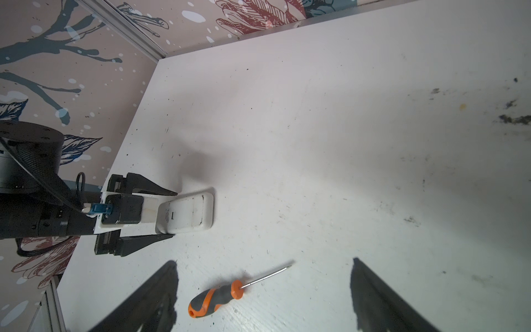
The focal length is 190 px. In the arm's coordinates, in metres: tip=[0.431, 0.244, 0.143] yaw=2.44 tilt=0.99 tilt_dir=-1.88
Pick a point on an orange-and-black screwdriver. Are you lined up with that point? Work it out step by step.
Orange-and-black screwdriver: pixel (215, 298)
Where the gripper would land if lowered vertically: (324, 258)
Gap right in the image ~ -0.134 m
Gap up in the image ~ -0.043 m
Image right, in the arm's axes = (cos(yaw), sin(yaw)) = (cos(2.44), sin(2.44)) = (-0.764, 0.645)
Image up, in the arm's axes = (-sin(yaw), cos(yaw)) = (-0.645, -0.764)
Move = gap right * image right + gap up * image up = -0.134 * (-0.764, 0.645) + (-0.043) * (-0.645, -0.764) = (0.130, -0.054) m
Target = tip + move = (0.431, 0.244) + (0.130, -0.054) = (0.561, 0.190) m
Length of the move = sqrt(0.130**2 + (-0.054)**2) = 0.141 m
Lined up (within 0.02 m)? 0.141 >= 0.02, so no
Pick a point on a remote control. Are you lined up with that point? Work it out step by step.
Remote control: pixel (189, 212)
Where the gripper would land if lowered vertically: (324, 258)
Gap right in the image ~ -0.206 m
Gap up in the image ~ 0.061 m
Image right, in the arm's axes = (cos(yaw), sin(yaw)) = (cos(2.44), sin(2.44)) = (-0.764, 0.645)
Image up, in the arm's axes = (-sin(yaw), cos(yaw)) = (-0.645, -0.764)
Move = gap right * image right + gap up * image up = -0.206 * (-0.764, 0.645) + 0.061 * (-0.645, -0.764) = (0.118, -0.179) m
Target = tip + move = (0.431, 0.244) + (0.118, -0.179) = (0.549, 0.065) m
Length of the move = sqrt(0.118**2 + (-0.179)**2) = 0.214 m
Lined up (within 0.02 m)? 0.214 >= 0.02, so no
